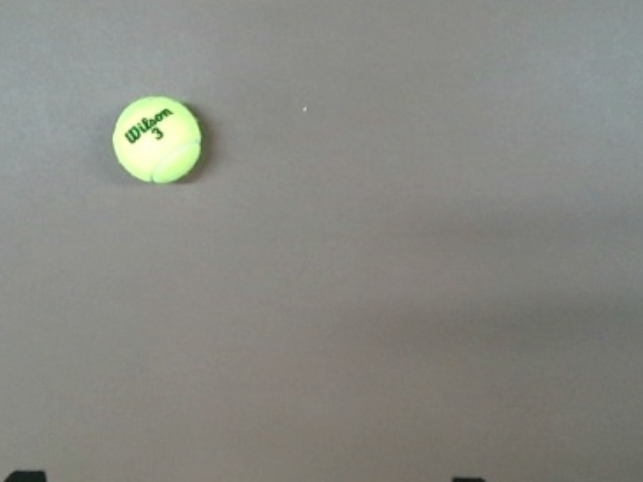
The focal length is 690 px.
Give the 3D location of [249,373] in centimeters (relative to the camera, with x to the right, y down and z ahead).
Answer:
(-6.5, 11.9, 60.5)

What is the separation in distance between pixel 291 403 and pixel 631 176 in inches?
14.06

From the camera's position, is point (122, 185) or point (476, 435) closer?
point (122, 185)

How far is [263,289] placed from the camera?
59.6 cm

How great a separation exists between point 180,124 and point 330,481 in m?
0.346

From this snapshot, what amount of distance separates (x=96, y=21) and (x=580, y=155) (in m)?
0.424

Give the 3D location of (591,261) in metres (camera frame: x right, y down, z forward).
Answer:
(0.236, 0.018, 0.608)

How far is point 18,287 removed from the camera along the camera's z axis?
58.4 cm

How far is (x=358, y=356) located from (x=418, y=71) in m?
0.251

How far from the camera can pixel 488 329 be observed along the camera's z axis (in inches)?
24.05

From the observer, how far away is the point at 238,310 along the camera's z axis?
0.597 meters

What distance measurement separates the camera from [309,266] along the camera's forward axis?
1.953 feet

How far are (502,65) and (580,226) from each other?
0.506 ft

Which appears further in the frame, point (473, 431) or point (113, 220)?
point (473, 431)

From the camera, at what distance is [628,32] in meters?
0.584

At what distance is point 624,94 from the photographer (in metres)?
0.591

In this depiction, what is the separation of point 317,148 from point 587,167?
23.3cm

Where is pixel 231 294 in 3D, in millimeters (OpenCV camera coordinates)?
(-79, 47, 595)

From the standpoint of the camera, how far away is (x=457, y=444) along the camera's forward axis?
62.3cm

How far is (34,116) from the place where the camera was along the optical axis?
56.6 cm
